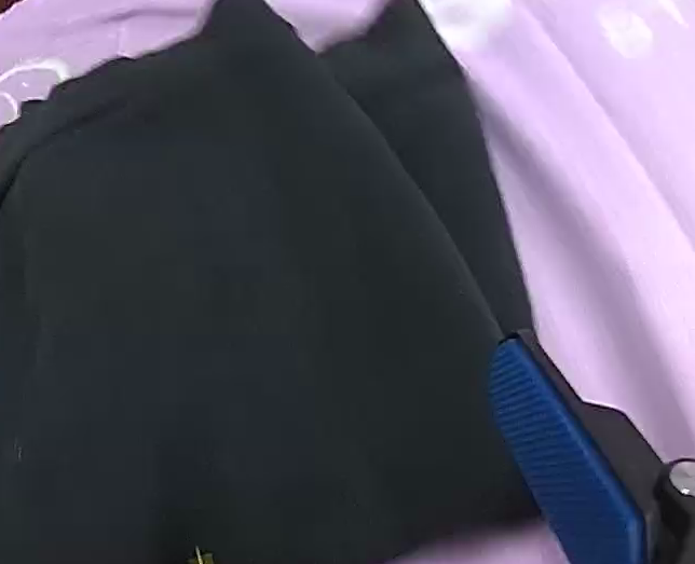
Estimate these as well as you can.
distance from camera to point [668, 313] (centimetres):
17.0
closest to lens, point [314, 197] or point [471, 452]:
point [471, 452]
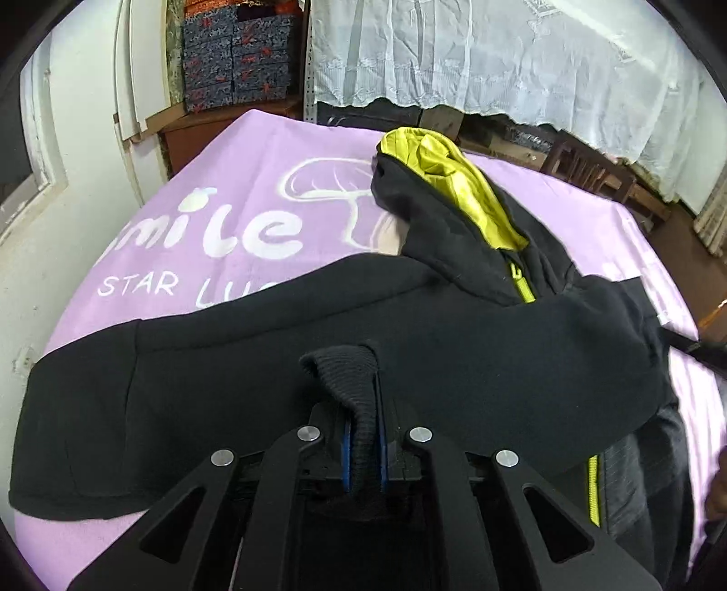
distance from camera to point [506, 470] (centimetres):
5.9
closest to lens, point [207, 274] or point [302, 187]:
point [207, 274]
